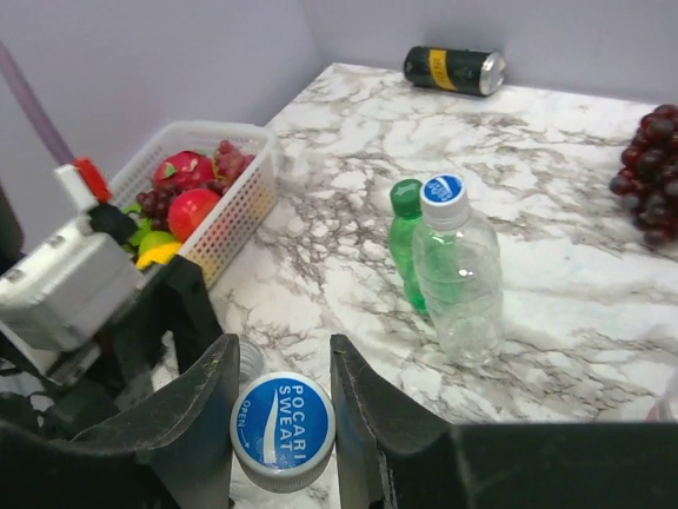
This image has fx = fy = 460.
**The cap seen at column 281, row 417 — how wide is it in reality? Round it.**
3 centimetres

**What would you say the width of the bottle seen at column 457, row 252 is? Round it.**
6 centimetres

**Which one's nearer, the cap seen at column 281, row 417 or the bottle seen at column 457, row 252?**
the cap

